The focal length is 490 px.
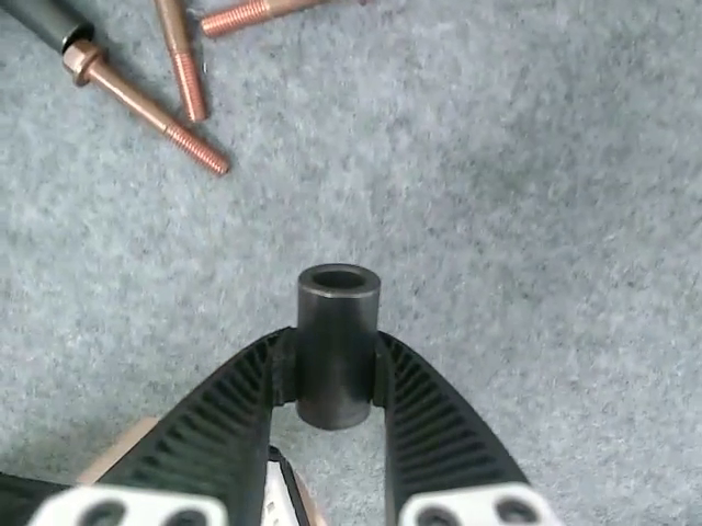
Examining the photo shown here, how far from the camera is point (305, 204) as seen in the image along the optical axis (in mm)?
235

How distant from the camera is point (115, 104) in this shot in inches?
8.52

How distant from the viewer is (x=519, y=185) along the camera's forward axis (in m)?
0.240

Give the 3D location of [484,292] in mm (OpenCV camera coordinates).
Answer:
(63, 15, 254)

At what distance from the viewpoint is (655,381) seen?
0.912 feet

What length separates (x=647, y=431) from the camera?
0.939 ft

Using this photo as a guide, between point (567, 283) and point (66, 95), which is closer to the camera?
point (66, 95)

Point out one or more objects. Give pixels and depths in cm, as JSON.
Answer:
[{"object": "scattered bolts", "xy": [148, 110], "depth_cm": 20.9}, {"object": "sleeve", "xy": [338, 318], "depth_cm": 11.6}]

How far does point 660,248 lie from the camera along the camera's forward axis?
0.256m

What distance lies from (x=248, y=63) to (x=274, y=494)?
217 mm

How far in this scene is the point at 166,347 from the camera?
24.9 centimetres

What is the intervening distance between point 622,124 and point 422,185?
9.9 cm

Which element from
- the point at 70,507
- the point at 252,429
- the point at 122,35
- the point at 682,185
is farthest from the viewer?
the point at 682,185

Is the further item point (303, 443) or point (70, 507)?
point (303, 443)

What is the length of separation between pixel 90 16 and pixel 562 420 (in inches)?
12.00

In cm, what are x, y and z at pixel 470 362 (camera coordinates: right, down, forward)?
(5.8, 5.3, 26.5)

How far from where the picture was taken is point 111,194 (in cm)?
22.7

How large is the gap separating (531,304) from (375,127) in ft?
0.398
